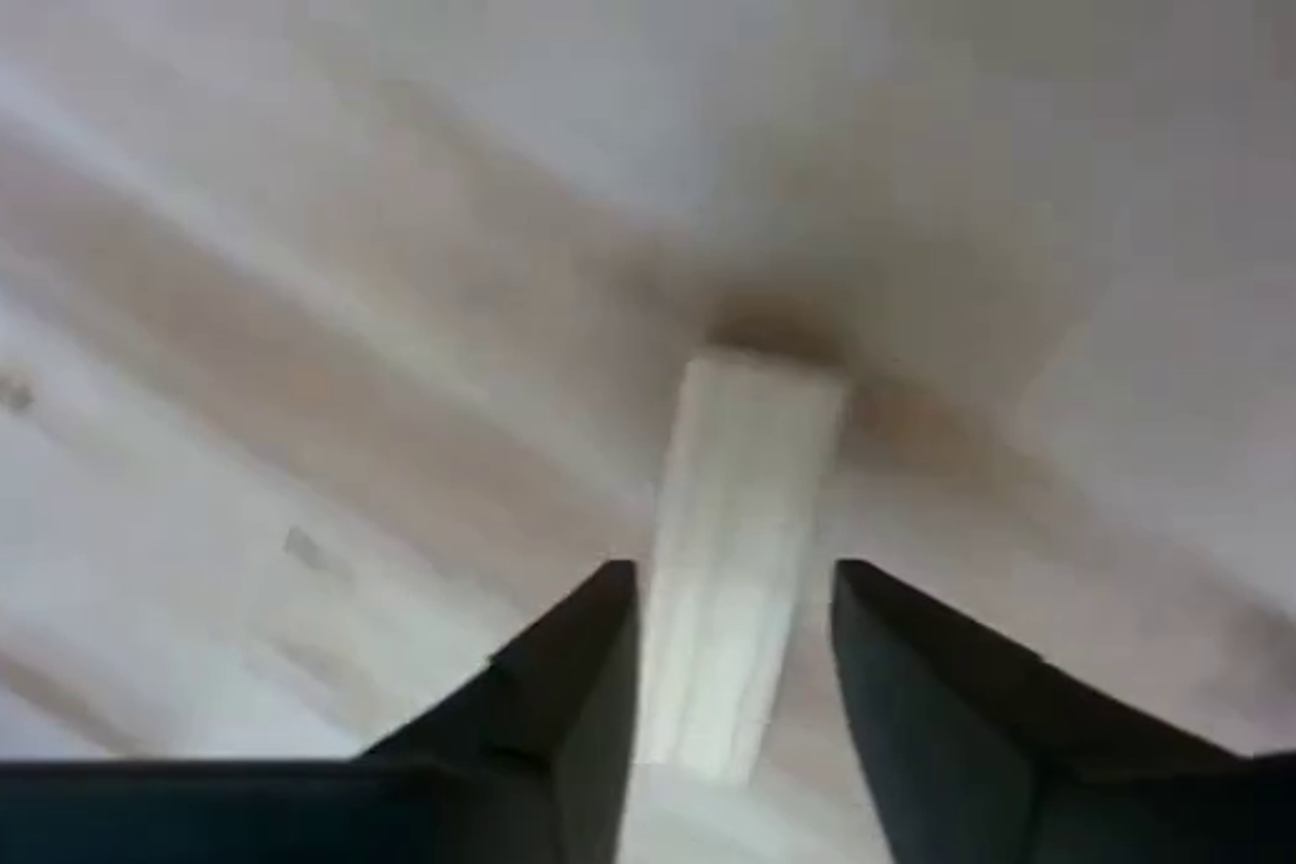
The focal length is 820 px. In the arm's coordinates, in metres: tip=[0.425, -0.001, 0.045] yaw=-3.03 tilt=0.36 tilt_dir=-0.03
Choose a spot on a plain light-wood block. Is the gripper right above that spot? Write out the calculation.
Plain light-wood block: pixel (744, 506)
Going straight down, the gripper lands at: (771, 540)
Error right in the image ≈ -0.004 m
Error up in the image ≈ 0.006 m
Image right, in the arm's axes = (cos(yaw), sin(yaw)) = (cos(-3.03), sin(-3.03)) = (-0.994, -0.111)
Image up, in the arm's axes = (-sin(yaw), cos(yaw)) = (0.111, -0.994)
Move = error right × image right + error up × image up = -0.004 × (-0.994, -0.111) + 0.006 × (0.111, -0.994) = (0.005, -0.006) m
New position = tip + move = (0.425, -0.001) + (0.005, -0.006) = (0.430, -0.007) m
Distance to move = √(0.005² + (-0.006)²) = 0.008 m
Lined up (within 0.02 m)? 0.008 < 0.02, so yes
